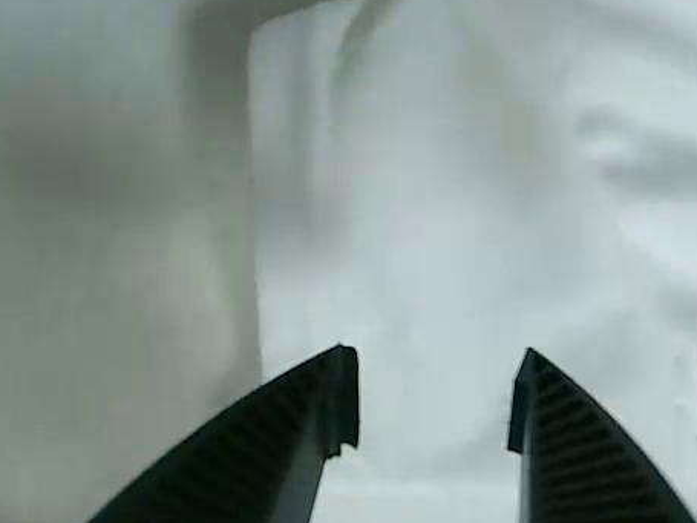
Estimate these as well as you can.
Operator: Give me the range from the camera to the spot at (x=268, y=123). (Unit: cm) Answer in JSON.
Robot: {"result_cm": 16.4}
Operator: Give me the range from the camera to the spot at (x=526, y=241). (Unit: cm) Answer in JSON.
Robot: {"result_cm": 17.3}
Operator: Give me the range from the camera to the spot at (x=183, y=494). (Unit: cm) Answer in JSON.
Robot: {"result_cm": 9.4}
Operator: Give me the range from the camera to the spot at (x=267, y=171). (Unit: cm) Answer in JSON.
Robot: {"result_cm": 16.6}
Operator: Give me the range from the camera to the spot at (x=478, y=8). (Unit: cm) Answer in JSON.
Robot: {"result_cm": 16.1}
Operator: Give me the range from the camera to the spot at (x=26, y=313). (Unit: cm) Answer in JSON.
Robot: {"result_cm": 17.1}
